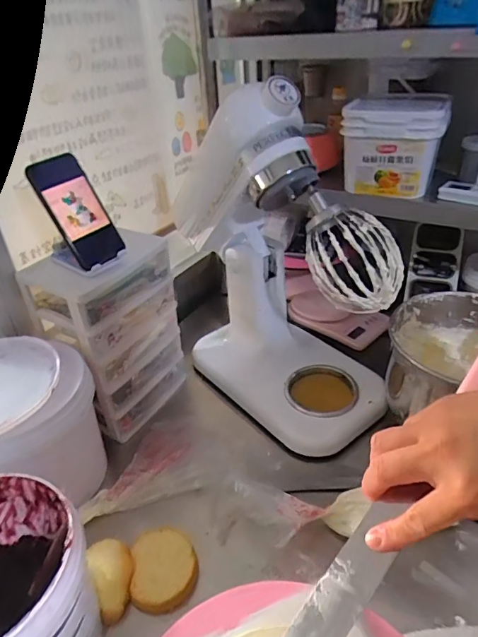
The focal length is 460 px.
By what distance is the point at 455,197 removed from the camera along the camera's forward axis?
29.85 inches

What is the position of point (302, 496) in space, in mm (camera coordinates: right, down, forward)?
(96, 269, 688)

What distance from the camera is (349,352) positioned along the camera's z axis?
0.884 metres

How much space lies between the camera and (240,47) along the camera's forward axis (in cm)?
92.1

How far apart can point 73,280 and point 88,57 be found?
39.7cm

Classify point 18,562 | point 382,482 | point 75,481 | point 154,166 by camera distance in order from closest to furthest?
point 382,482 → point 18,562 → point 75,481 → point 154,166

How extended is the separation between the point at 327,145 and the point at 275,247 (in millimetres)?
268

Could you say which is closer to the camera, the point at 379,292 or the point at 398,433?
the point at 398,433

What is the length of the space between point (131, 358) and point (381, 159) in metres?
0.535

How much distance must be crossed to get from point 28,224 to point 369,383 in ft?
2.098

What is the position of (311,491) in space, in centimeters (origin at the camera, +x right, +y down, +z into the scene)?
(11.0, 26.2, 69.0)

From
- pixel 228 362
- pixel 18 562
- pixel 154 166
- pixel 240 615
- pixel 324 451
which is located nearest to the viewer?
pixel 240 615

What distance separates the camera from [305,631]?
0.308 metres

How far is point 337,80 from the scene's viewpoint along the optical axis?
0.908 metres

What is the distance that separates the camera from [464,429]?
0.901ft

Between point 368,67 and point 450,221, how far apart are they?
12.10 inches

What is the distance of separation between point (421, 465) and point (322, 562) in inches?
15.17

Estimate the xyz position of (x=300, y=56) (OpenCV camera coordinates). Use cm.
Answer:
(11.1, -47.4, 82.4)

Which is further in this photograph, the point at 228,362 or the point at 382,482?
the point at 228,362

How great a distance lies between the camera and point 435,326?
74.8cm

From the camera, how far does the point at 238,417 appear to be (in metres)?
0.834

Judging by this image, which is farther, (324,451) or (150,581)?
(324,451)

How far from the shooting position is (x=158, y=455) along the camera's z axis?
0.744m
